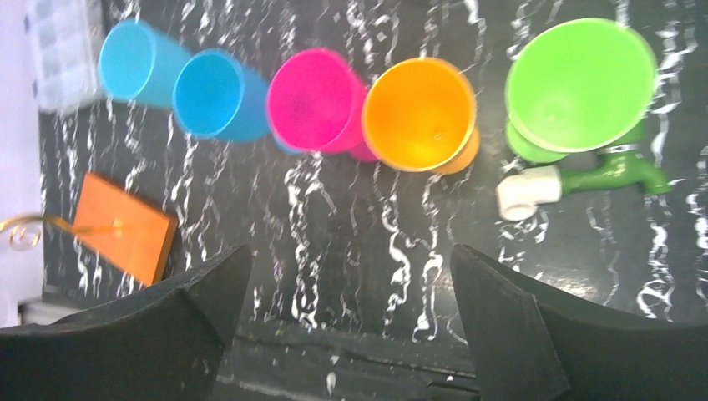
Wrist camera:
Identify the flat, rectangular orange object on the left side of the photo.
It looks like a plain orange block or box.
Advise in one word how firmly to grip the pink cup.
Gently
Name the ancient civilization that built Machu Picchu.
The Inca
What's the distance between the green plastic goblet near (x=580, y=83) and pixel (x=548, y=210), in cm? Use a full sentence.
As the crow flies, the green plastic goblet near (x=580, y=83) to pixel (x=548, y=210) is 18.6 centimetres.
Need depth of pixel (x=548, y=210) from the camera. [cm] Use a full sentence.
Pixel (x=548, y=210) lies at roughly 38.6 centimetres from the camera.
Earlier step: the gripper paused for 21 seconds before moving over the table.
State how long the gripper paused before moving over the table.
21 seconds
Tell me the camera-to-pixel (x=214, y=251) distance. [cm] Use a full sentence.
In camera coordinates, pixel (x=214, y=251) has a depth of 55.3 centimetres.
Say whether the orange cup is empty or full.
Empty
